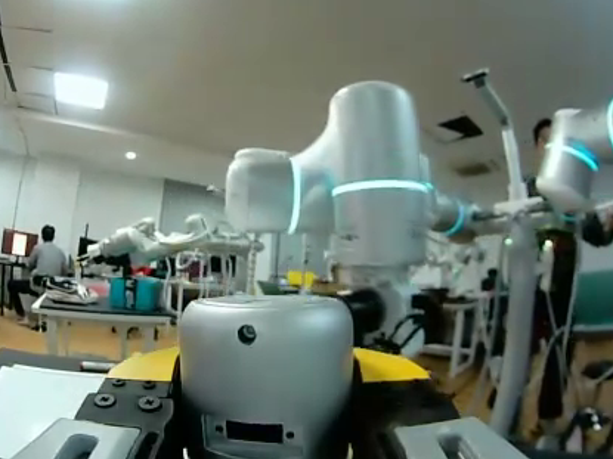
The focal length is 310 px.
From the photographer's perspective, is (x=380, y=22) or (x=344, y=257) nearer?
(x=344, y=257)

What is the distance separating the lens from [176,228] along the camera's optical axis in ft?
14.865

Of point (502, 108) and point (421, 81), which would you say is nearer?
point (502, 108)

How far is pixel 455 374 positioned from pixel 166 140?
4300mm

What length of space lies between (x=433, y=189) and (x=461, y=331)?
2392mm

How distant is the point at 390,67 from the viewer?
2235 millimetres

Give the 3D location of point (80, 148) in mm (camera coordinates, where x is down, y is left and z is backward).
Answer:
(-1145, 3180, -3486)

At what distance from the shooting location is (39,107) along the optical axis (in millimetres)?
2434

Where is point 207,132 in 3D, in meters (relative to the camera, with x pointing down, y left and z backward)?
(-1.181, 1.182, -3.520)

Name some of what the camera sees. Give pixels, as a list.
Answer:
- inspection probe [266, 399]

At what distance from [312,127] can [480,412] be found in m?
3.211

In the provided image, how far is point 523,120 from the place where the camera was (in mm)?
2614

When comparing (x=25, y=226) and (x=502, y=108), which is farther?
(x=25, y=226)

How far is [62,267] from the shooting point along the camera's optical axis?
288.4cm

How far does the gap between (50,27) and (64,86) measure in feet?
2.994

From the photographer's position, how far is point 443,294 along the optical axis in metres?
2.733

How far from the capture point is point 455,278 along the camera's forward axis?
3048 millimetres

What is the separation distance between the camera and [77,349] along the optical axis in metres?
2.135
